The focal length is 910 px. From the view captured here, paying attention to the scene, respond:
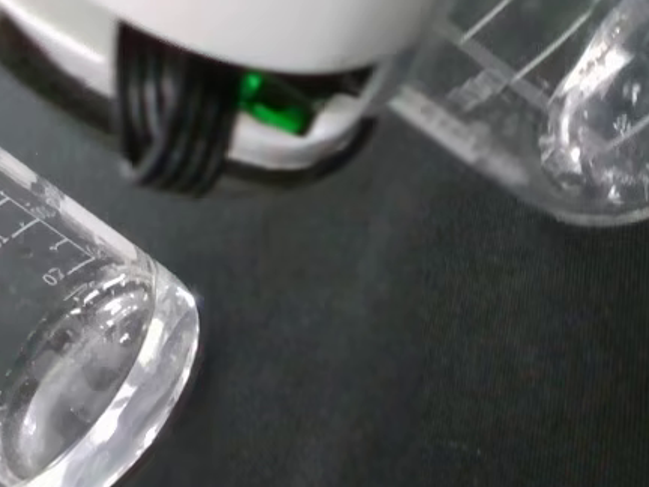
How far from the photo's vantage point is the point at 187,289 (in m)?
0.227

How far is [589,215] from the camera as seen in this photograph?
14.9 centimetres

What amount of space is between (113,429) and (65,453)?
0.037 feet

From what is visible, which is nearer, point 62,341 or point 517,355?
point 517,355

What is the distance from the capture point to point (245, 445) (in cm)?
17.9

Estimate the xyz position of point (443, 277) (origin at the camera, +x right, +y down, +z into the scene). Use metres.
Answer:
(0.022, 0.006, 0.170)

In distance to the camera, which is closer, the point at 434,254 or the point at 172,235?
the point at 434,254

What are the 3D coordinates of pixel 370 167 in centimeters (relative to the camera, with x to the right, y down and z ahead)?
(1.0, -1.7, 20.9)

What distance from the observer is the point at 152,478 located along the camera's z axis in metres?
0.193

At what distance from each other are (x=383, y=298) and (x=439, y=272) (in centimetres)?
1.3

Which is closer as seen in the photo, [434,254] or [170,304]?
[434,254]

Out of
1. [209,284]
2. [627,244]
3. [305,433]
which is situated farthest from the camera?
[209,284]

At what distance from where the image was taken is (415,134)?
0.205m

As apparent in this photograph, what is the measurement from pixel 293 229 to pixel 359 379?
0.057 metres

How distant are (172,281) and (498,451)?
0.350 ft

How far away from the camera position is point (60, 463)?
197mm

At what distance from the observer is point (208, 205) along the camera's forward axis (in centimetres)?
25.2

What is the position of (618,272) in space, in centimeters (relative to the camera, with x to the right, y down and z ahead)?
(4.6, 0.5, 14.4)

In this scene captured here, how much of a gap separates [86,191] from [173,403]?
138 millimetres

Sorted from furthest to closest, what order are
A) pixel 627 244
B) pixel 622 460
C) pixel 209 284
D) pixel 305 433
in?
1. pixel 209 284
2. pixel 305 433
3. pixel 627 244
4. pixel 622 460

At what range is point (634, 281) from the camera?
14.1cm

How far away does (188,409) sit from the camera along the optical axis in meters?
0.200

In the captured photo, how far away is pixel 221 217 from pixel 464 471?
4.77 inches
